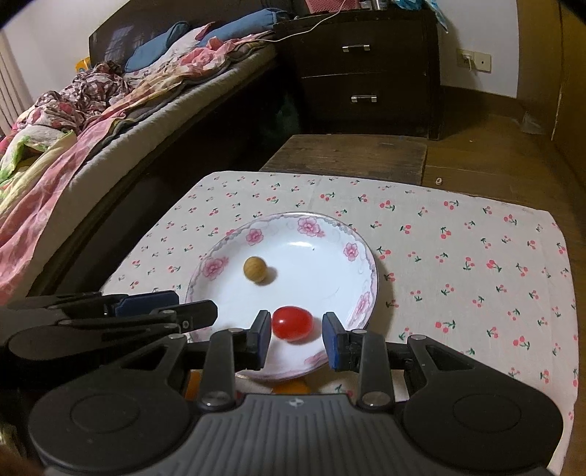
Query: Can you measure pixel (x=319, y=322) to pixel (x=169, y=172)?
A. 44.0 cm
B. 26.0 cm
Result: A. 44.0 cm
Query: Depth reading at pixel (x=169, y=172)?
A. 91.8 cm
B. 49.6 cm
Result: B. 49.6 cm
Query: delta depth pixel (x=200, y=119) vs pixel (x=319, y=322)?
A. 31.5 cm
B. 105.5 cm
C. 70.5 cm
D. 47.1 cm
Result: A. 31.5 cm
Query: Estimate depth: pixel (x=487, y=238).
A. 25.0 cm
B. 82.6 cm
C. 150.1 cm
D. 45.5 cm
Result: A. 25.0 cm
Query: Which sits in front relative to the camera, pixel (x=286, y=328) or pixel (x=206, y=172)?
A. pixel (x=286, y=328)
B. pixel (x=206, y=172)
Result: A. pixel (x=286, y=328)
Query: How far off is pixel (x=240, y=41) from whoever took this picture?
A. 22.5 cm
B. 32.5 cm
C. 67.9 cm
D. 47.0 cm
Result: C. 67.9 cm
